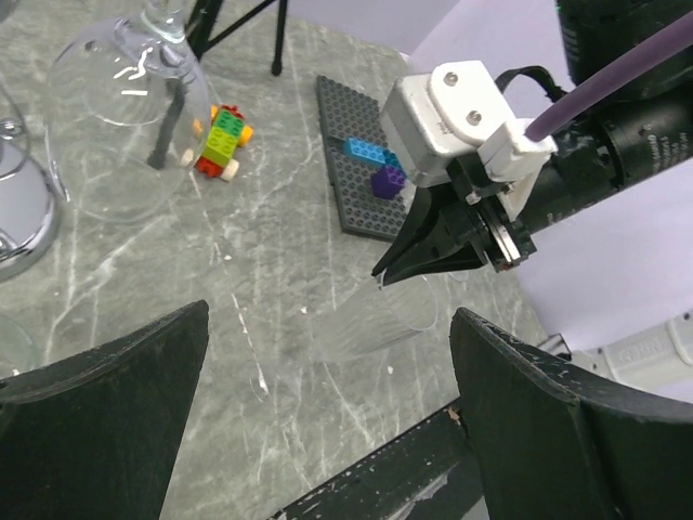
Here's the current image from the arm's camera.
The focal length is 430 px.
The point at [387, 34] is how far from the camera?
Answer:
about 904 mm
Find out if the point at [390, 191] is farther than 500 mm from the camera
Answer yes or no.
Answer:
yes
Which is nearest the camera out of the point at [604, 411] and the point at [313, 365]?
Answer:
the point at [604, 411]
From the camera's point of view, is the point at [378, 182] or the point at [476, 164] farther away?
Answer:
the point at [378, 182]
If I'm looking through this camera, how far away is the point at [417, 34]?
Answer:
about 941 mm
